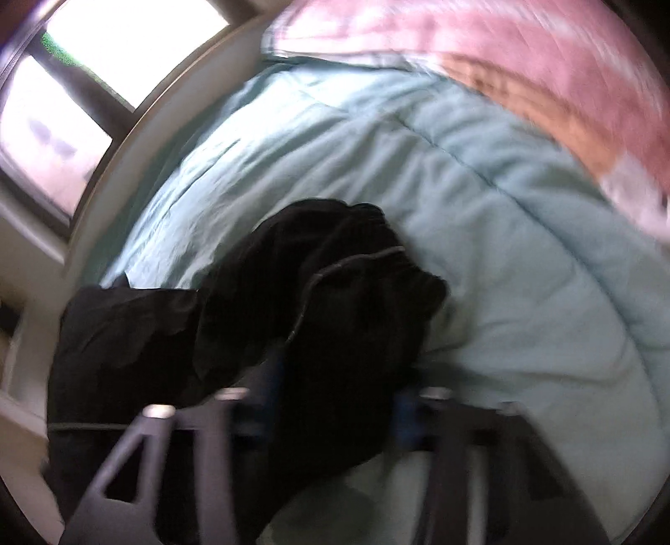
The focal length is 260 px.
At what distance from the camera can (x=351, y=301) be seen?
0.096 m

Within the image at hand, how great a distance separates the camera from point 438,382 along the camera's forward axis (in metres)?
0.102

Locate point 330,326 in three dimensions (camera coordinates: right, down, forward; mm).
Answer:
(-1, 18, 94)

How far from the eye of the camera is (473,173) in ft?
0.441

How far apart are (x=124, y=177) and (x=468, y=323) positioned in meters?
0.965

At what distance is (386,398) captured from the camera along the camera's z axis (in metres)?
0.093

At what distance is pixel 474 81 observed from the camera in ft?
0.447

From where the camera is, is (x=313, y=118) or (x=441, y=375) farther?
(x=313, y=118)

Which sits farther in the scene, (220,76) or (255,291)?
(220,76)

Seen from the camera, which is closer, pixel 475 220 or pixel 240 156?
pixel 475 220

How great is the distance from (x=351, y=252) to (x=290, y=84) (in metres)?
0.502

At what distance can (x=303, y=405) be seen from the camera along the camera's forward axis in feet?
0.302

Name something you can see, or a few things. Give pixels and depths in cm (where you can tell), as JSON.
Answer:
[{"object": "pink pillow", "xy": [523, 63]}, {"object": "window", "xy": [83, 76]}, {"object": "teal quilt", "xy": [482, 201], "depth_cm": 12.6}, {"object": "bunched sleeve", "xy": [326, 302], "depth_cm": 9.6}]

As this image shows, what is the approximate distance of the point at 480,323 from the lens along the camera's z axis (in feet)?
0.338

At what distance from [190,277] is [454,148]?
0.290 m

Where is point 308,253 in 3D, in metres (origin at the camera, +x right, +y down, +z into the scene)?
(-0.011, -0.011, 0.110)

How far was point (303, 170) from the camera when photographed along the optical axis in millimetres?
238
